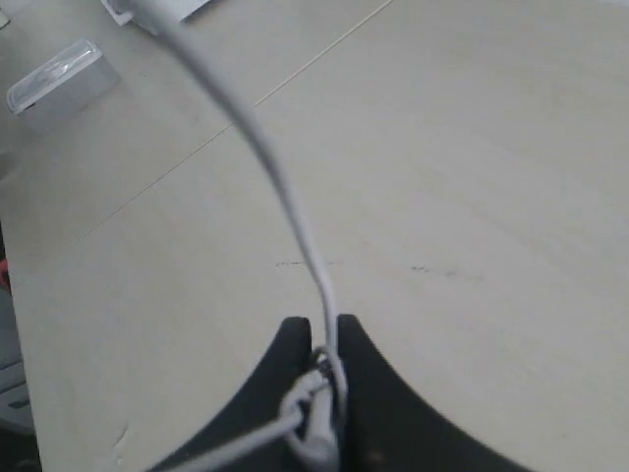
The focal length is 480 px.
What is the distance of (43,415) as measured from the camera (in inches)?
17.86

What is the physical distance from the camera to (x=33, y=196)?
73.4 centimetres

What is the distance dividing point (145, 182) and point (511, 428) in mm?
510

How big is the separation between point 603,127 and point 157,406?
44.6cm

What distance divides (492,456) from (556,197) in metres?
0.37

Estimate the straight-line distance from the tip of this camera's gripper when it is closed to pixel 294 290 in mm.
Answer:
315

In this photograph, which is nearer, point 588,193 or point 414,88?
point 588,193

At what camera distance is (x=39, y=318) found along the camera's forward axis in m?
0.55

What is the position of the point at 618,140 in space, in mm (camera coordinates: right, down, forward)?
(252, -63, 404)

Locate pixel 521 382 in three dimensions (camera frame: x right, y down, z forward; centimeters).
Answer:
(13.5, 10.7, 31.5)

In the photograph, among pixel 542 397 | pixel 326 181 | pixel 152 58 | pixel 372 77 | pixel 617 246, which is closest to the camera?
pixel 542 397

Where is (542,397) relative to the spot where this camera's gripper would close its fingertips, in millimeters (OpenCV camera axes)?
(141, 79, 185)

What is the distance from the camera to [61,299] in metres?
0.55

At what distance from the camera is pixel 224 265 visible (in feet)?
1.60

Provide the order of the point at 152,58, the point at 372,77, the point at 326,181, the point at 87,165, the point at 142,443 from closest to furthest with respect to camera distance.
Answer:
1. the point at 142,443
2. the point at 326,181
3. the point at 372,77
4. the point at 87,165
5. the point at 152,58

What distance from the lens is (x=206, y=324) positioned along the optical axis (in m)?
0.45

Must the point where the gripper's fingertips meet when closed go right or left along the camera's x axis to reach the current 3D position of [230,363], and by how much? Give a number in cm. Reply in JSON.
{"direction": "left", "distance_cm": 7.1}

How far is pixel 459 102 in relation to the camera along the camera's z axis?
1.655ft

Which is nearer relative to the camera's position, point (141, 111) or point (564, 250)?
point (564, 250)

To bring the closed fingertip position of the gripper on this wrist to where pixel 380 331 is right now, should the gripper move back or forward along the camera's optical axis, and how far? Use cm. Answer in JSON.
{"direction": "forward", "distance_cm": 25.5}

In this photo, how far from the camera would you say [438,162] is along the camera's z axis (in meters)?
0.46

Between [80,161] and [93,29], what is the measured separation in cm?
54.2

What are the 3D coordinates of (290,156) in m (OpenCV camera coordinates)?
(-0.025, -0.069, 0.555)

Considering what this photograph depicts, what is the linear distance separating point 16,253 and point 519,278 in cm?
62.1

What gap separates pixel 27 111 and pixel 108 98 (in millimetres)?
138

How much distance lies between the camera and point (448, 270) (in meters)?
0.39

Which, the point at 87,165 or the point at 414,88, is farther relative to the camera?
the point at 87,165
